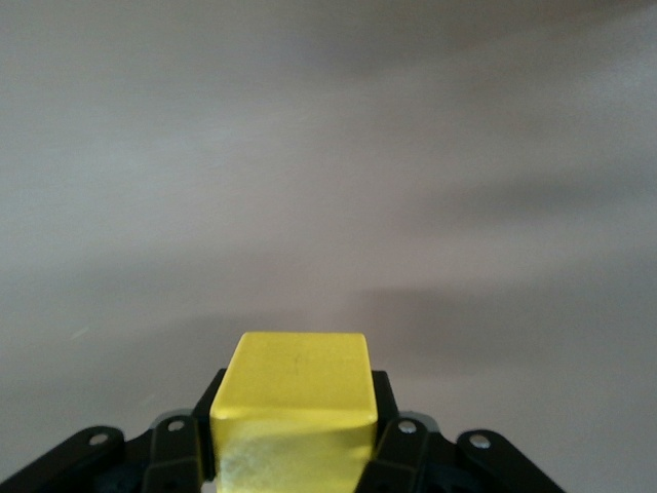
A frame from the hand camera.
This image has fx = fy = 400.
For the block @ (296, 406) and the spot at (130, 35), whose distance to the camera is larger? the spot at (130, 35)
the spot at (201, 404) or the spot at (106, 411) nearer to camera the spot at (201, 404)
What's the camera depth reading for the spot at (547, 159)? approximately 23.4 centimetres
Say the depth of the spot at (72, 293). approximately 27.7 centimetres
Compute the norm of the vector from the spot at (547, 159) to the block @ (296, 406). approximately 20.8 centimetres
The spot at (535, 384) closer than 36 centimetres to the lens? Return a boolean. true
Distance of the spot at (79, 140) from the lens? approximately 25.5 centimetres
